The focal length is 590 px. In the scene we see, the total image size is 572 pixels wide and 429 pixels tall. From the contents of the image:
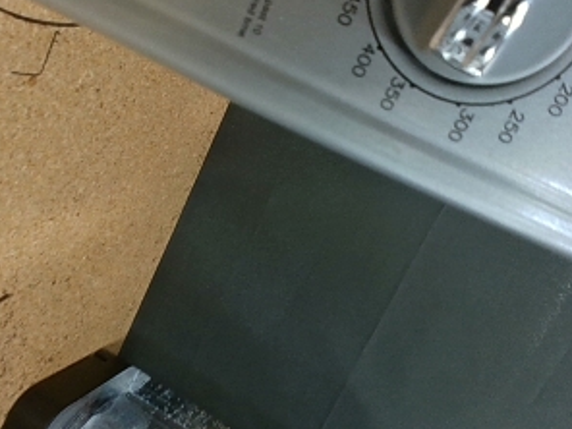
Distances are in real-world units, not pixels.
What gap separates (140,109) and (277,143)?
0.451 ft

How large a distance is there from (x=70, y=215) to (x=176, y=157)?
0.365 feet

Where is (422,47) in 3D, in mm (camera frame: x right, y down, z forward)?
(25, -30, 106)

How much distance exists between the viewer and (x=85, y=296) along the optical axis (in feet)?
1.44

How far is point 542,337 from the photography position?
0.43 meters

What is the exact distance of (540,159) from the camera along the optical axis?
0.369 feet

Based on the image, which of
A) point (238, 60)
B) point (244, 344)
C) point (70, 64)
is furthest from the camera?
point (244, 344)

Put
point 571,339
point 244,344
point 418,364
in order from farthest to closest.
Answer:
point 244,344
point 418,364
point 571,339

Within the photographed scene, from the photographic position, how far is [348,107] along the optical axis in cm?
11.4

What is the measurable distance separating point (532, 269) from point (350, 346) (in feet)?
0.50

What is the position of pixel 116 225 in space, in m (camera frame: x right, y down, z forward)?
(-0.120, 0.007, 0.424)

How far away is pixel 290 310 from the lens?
496 mm

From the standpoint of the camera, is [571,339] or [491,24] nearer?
[491,24]

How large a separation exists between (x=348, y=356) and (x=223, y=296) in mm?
119

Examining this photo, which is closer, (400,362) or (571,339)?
(571,339)

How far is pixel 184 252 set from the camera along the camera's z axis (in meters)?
0.52

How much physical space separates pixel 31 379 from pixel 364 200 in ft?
0.90

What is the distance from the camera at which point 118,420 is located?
1.506 feet

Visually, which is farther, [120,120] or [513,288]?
[513,288]

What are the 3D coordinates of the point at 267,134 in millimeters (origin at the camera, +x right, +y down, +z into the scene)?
(-15, -66, 484)

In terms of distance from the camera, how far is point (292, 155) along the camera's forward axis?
47.9 cm

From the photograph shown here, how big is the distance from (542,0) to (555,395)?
1.310ft

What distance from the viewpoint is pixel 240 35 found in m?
0.12
